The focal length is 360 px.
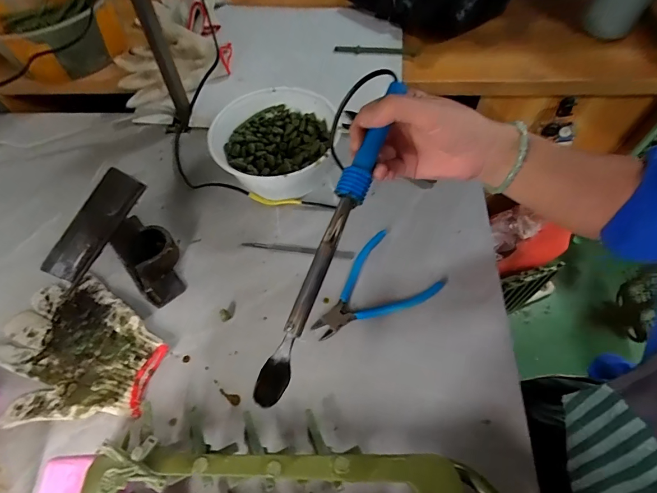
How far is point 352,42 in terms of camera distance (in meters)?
0.726

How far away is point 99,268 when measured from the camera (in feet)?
1.510

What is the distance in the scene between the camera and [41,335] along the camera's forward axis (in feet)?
1.362

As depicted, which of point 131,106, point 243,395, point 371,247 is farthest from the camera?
point 131,106

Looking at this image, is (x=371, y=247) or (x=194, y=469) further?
(x=371, y=247)

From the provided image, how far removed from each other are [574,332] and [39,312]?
4.345 feet

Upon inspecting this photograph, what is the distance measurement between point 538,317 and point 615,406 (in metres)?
0.990

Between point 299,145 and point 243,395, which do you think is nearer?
point 243,395

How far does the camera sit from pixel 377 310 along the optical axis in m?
0.404

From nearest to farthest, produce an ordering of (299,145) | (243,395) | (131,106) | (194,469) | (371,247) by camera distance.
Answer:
(194,469) < (243,395) < (371,247) < (299,145) < (131,106)

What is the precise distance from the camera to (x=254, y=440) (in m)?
0.324

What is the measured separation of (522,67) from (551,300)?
0.763m

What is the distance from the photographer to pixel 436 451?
34.3 cm

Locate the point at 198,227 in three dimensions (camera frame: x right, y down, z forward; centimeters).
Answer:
(-17.3, -2.6, 48.4)

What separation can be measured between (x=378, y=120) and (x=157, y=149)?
1.350 feet

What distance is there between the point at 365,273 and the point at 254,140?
24.8 centimetres

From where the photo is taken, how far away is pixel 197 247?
470 millimetres

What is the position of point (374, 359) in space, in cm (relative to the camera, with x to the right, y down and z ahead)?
(4.9, 11.9, 38.3)

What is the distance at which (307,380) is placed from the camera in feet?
1.223

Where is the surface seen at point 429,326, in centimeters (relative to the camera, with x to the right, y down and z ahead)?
(11.1, 8.8, 40.0)

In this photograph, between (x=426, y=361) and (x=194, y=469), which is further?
(x=426, y=361)

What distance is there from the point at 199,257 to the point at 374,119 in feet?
0.932

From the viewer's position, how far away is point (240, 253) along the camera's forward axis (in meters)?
0.461
